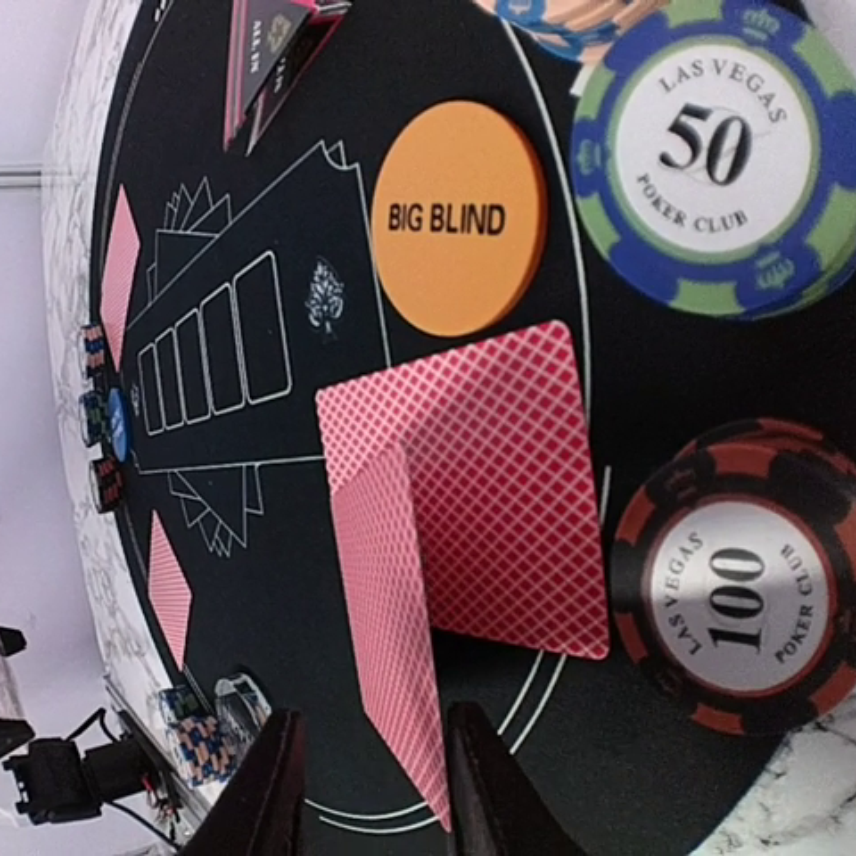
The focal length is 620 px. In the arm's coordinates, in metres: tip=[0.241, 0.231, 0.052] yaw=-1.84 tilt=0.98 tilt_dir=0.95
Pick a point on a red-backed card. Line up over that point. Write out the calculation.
Red-backed card: at (484, 418)
Where the gripper would land: (536, 655)
Error right in the picture ≈ -0.017 m
Error up in the picture ≈ 0.046 m
Picture right, in the arm's axes = (cos(yaw), sin(yaw)) = (cos(-1.84), sin(-1.84)) = (-0.266, -0.964)
Picture up, in the arm's axes = (-sin(yaw), cos(yaw)) = (0.964, -0.266)
Move = error right × picture right + error up × picture up = -0.017 × (-0.266, -0.964) + 0.046 × (0.964, -0.266) = (0.049, 0.004) m
Target = tip + move = (0.241, 0.231) + (0.049, 0.004) = (0.290, 0.235) m
Length of the move = √(0.049² + 0.004²) = 0.049 m
Lined up already (within 0.02 m)? 0.049 ≥ 0.02, so no
